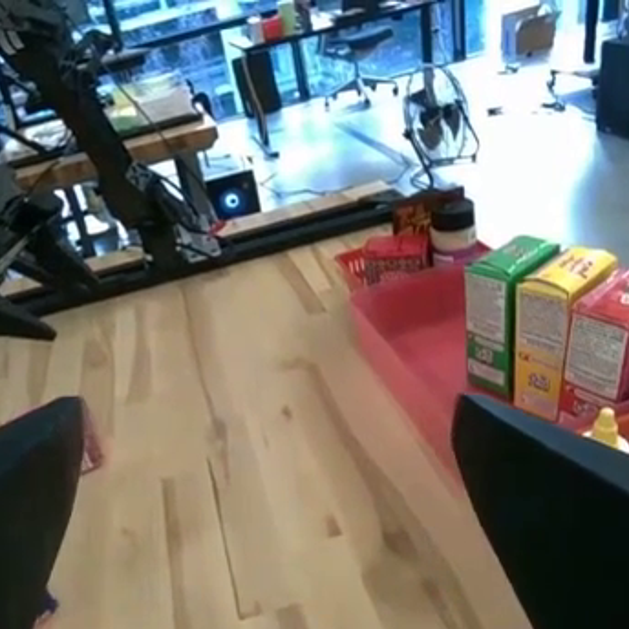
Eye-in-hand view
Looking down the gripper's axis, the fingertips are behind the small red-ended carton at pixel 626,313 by 10.7 inches.
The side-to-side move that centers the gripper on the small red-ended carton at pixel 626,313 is 9.9 inches to the right.
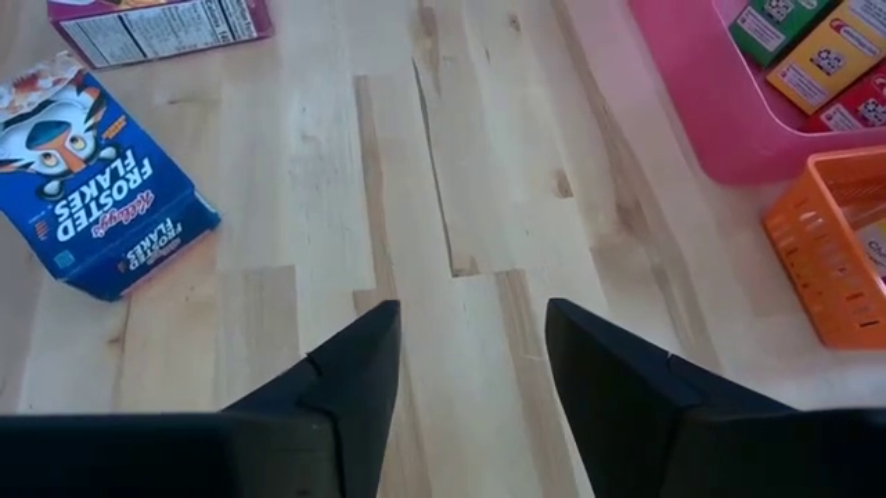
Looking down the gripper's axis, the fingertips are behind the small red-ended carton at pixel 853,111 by 8.3 inches.
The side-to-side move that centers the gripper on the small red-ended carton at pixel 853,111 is 10.3 inches to the right.
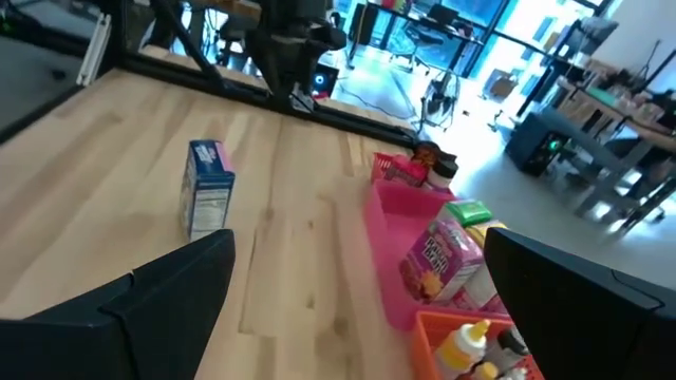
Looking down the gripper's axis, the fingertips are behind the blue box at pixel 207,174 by 10.5 inches.
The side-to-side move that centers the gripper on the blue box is 6.0 inches to the left.
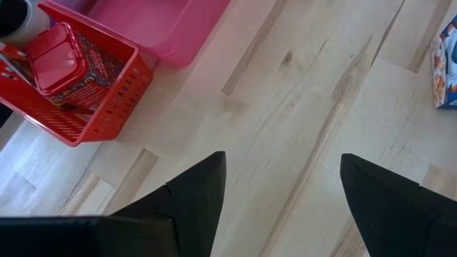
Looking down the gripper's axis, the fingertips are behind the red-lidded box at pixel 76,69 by 5.2 inches.
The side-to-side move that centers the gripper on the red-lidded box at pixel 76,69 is 6.8 inches to the left.
